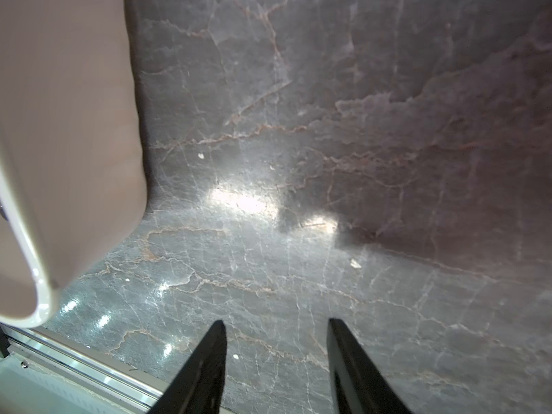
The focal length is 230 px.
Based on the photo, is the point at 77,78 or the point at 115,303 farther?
the point at 115,303

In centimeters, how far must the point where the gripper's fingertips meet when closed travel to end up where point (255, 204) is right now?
5.9

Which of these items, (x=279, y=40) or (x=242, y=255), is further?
(x=242, y=255)

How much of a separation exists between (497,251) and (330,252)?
2.77 inches

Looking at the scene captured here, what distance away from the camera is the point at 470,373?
12.8cm

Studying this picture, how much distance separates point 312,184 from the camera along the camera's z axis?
0.110m

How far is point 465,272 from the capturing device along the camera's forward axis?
10.7 centimetres

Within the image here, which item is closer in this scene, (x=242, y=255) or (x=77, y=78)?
(x=77, y=78)

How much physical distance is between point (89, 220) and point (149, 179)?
0.151ft

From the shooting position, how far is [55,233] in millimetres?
81

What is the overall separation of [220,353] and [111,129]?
0.098 metres

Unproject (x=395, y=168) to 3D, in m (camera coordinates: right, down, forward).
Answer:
(0.050, -0.015, 0.097)

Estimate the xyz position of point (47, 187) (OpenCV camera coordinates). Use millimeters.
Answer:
(-75, -6, 77)

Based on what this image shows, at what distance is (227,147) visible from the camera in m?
0.115

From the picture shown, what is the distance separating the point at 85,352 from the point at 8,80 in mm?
306

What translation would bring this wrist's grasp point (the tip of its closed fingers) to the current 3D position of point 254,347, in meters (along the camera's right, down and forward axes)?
(-0.017, 0.047, 0.077)

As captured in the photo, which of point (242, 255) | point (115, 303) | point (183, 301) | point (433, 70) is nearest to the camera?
point (433, 70)

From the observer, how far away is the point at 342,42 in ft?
0.279

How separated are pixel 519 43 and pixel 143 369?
336 millimetres

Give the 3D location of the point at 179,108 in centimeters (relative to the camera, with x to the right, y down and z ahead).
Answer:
(-4.7, -4.5, 11.4)

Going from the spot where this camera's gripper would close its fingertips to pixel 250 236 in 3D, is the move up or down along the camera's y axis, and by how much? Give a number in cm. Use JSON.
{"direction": "up", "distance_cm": 3.4}

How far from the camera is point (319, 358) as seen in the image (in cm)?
15.7

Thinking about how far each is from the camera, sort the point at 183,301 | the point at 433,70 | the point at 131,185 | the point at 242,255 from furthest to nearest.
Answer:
the point at 183,301, the point at 242,255, the point at 131,185, the point at 433,70

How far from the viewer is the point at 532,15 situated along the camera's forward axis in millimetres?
70

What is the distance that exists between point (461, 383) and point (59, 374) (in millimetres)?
436

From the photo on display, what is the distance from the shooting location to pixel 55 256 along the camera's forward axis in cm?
8.2

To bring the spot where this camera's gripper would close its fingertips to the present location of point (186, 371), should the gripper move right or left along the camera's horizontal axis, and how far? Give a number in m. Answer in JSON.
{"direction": "left", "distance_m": 0.028}
